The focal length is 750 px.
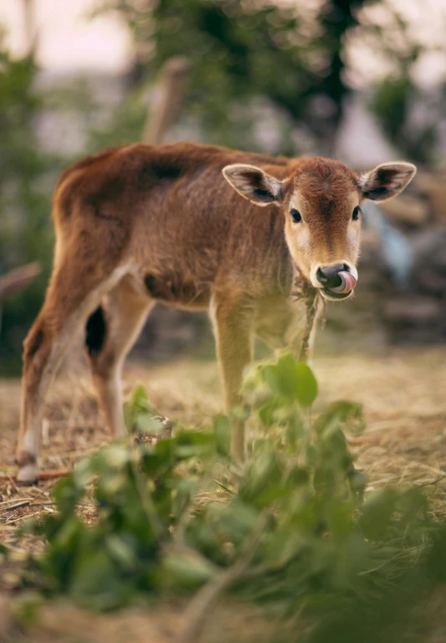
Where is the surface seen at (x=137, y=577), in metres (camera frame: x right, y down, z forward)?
(-0.30, 0.91, 2.66)

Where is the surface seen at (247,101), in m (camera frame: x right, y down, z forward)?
(0.43, -3.94, 13.41)

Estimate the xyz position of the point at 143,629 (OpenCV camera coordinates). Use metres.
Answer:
(-0.26, 0.99, 2.42)

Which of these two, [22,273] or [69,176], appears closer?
[69,176]

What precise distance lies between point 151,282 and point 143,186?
70 centimetres

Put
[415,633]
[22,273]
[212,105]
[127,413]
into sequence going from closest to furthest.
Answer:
[415,633] < [127,413] < [22,273] < [212,105]

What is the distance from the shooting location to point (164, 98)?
10.8 metres

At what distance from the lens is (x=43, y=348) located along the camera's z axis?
5.27m

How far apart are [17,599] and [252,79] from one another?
12289 millimetres

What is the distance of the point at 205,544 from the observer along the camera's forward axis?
2.88m

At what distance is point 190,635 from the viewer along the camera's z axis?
2354 millimetres

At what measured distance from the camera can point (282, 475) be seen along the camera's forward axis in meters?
3.08

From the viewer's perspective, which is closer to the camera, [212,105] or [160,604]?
[160,604]

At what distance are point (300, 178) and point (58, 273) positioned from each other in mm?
1902

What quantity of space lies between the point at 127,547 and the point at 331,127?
1305 cm

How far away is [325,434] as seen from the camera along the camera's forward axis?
312 cm

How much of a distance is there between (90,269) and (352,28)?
10.8 m

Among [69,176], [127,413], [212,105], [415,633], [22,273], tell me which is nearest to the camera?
[415,633]

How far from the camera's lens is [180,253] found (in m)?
5.30

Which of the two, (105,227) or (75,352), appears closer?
(105,227)

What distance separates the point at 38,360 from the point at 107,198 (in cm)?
126

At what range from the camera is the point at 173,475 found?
3.24 m

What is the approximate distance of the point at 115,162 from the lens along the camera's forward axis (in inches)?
217
